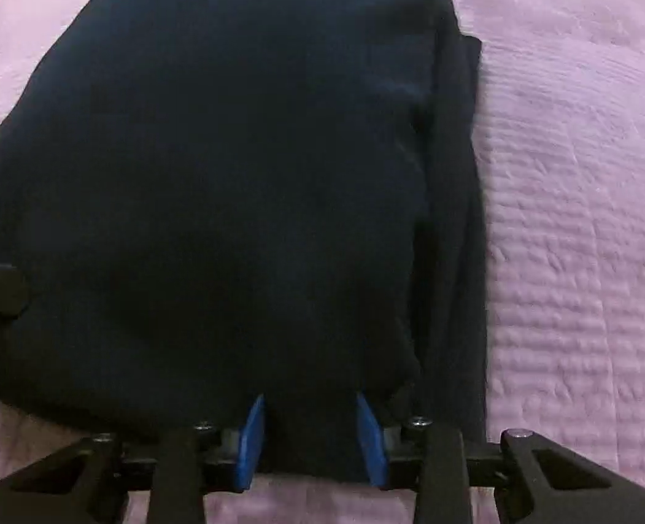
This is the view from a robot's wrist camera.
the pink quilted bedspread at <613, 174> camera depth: 9.4 in
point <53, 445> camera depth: 6.0 in
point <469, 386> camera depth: 5.8 in
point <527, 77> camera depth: 11.5 in
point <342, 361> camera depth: 5.6 in
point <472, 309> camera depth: 6.6 in
